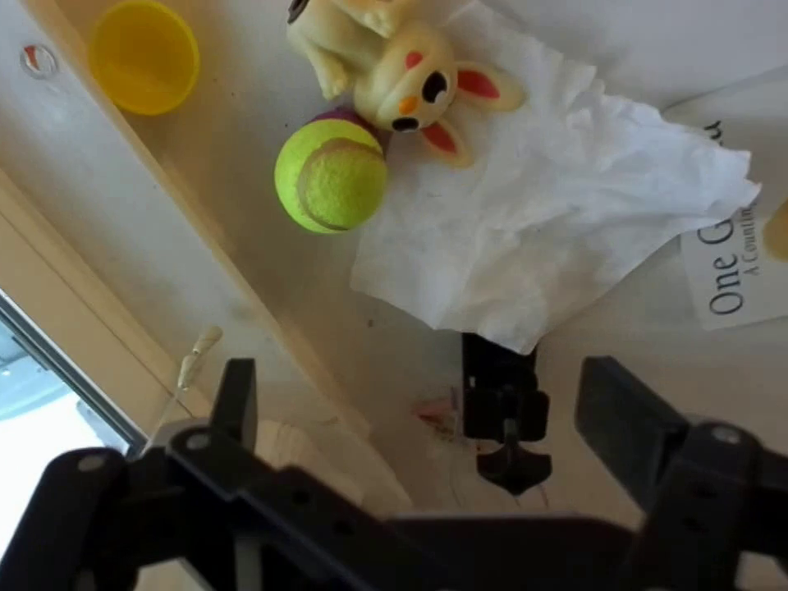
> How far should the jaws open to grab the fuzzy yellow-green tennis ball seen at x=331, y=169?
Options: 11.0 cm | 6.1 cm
6.1 cm
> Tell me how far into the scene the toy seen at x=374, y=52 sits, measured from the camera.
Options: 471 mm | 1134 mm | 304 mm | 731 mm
304 mm
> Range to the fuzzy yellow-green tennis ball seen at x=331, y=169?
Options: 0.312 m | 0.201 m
0.312 m
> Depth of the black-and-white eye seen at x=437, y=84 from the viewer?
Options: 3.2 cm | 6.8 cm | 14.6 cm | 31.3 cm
31.3 cm
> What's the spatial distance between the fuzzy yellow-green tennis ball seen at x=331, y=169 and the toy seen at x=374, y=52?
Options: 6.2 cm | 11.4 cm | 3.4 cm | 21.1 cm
6.2 cm
